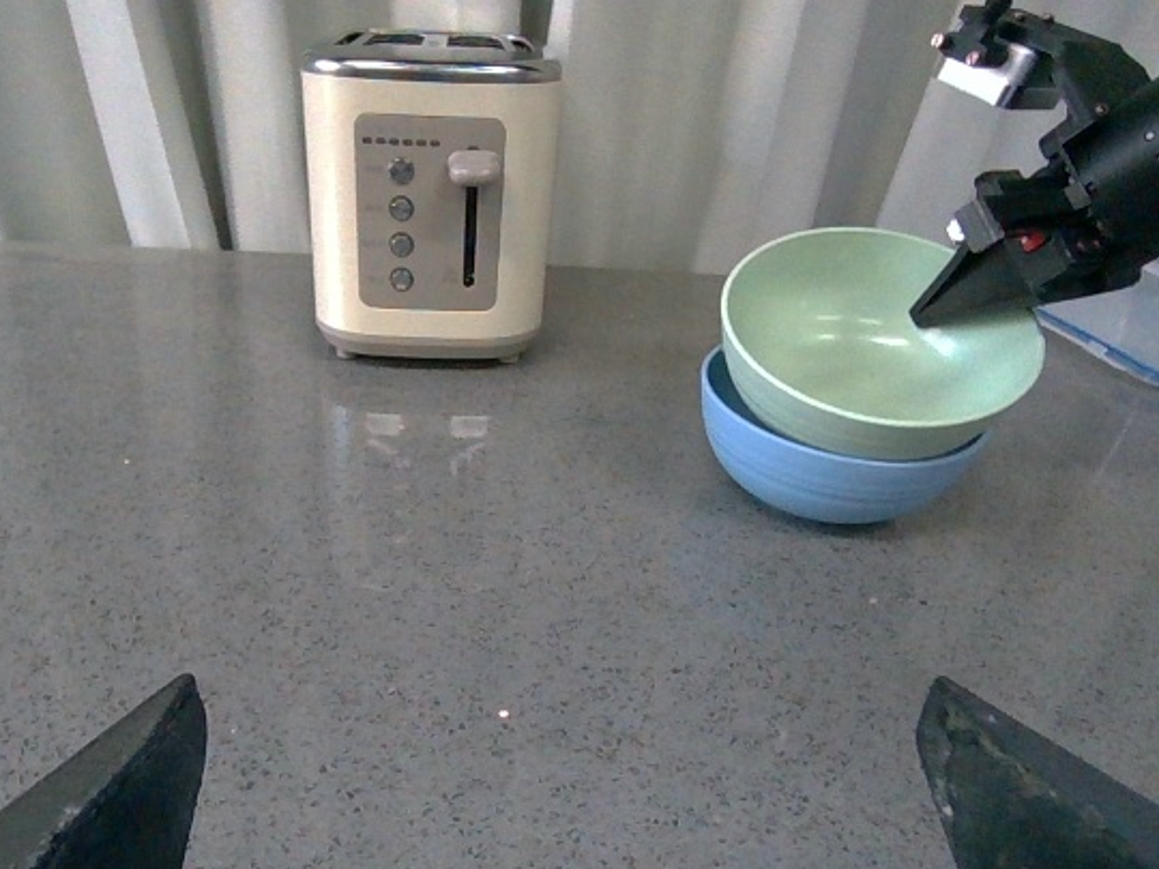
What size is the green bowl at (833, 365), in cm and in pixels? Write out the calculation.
Real span ≈ 14.3 cm
Edge pixels: (724, 343), (1044, 343)
Span in the image = 1044 - 724 = 320 px
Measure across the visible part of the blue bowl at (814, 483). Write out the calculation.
Real span ≈ 11.1 cm
Edge pixels: (705, 414), (941, 491)
Span in the image = √((941 - 705)² + (491 - 414)²) = 248 px
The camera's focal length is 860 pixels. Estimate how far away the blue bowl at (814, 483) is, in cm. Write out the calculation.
Depth = focal length · real span / span in the image = 860 · 11.1 / 248 = 38.5 cm
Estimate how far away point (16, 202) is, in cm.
77.7
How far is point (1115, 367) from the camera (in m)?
0.631
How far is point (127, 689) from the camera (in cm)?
30.5
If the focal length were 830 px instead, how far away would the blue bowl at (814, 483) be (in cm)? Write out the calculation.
Depth = focal length · real span / span in the image = 830 · 11.1 / 248 = 37.1 cm
